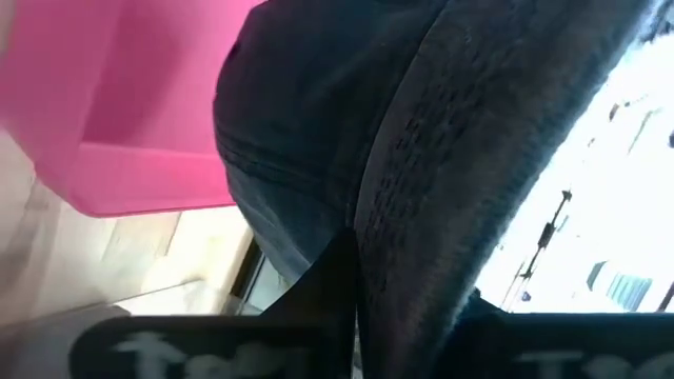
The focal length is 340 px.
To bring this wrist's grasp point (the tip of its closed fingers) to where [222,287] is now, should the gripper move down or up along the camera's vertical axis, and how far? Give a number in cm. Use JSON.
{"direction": "down", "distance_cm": 9.7}

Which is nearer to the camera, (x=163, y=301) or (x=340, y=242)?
(x=340, y=242)

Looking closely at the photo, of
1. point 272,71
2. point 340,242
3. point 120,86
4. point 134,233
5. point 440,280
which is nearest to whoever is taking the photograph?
point 440,280

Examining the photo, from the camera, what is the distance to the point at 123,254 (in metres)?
0.251

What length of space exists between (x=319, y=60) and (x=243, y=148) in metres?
0.043

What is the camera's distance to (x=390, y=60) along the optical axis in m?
0.097

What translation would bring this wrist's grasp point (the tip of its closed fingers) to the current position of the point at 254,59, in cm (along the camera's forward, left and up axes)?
(1.7, 4.0, 6.7)

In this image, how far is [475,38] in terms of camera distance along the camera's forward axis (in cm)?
7.2

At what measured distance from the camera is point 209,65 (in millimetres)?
245

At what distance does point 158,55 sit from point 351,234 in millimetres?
183

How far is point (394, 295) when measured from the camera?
2.91 inches

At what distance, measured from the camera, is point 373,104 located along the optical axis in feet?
0.325

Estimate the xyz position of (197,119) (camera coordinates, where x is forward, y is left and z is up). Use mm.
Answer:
(258, 104, 54)

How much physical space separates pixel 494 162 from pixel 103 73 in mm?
205

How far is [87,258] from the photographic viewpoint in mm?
225

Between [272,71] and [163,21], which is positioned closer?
[272,71]

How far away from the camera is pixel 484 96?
66mm

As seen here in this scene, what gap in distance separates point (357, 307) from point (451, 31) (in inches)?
2.69

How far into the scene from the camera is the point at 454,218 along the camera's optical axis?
0.210 feet

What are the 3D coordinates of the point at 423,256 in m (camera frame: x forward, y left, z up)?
(0.067, -0.017, -0.013)

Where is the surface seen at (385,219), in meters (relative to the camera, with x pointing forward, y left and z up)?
(0.080, -0.012, -0.007)

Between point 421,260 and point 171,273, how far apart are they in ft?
0.982

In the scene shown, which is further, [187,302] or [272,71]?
[187,302]

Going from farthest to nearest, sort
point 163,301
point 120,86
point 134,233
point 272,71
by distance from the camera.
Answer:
point 163,301, point 134,233, point 120,86, point 272,71

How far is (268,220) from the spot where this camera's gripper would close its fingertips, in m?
0.042

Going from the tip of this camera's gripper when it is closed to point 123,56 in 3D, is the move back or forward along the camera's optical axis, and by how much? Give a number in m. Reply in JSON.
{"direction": "forward", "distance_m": 0.080}
